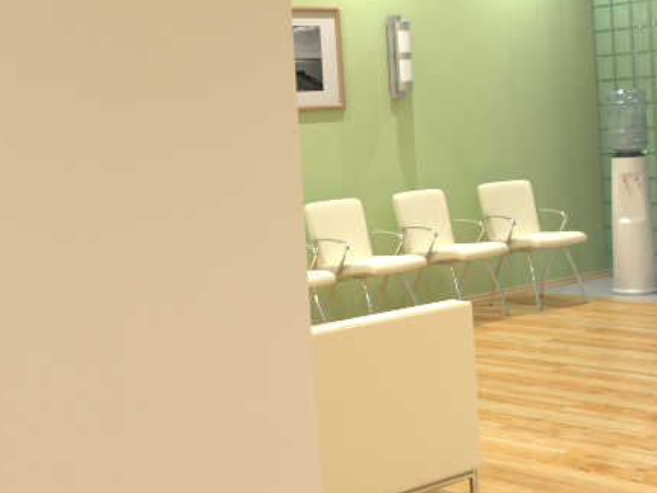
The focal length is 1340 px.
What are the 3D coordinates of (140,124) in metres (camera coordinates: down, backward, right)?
(-0.31, -3.45, -0.48)

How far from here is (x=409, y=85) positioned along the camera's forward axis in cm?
929

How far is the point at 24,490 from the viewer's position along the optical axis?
3.30m

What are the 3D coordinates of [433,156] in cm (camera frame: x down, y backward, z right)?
(-65, -965, 76)

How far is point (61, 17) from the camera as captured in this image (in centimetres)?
330

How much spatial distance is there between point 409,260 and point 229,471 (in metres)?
5.01

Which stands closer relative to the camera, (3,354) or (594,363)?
(3,354)

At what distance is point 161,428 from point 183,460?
0.37ft

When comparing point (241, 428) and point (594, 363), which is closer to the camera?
point (241, 428)

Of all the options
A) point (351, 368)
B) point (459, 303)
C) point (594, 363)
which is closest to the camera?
point (351, 368)

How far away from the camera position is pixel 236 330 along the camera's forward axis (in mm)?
3657

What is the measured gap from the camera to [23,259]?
327 cm

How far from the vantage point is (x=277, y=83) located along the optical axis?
371 centimetres

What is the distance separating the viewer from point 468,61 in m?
9.83

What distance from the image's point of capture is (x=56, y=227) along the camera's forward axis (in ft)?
10.9

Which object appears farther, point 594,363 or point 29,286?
point 594,363

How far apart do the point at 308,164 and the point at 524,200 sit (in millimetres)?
1864

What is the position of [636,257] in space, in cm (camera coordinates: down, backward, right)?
(9, -971, 225)

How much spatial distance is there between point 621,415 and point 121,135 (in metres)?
3.41

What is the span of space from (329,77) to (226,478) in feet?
18.6

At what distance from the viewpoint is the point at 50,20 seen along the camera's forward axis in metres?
3.28

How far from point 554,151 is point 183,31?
7271 millimetres

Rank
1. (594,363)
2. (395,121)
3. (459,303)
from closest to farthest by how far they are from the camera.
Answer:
(459,303) < (594,363) < (395,121)
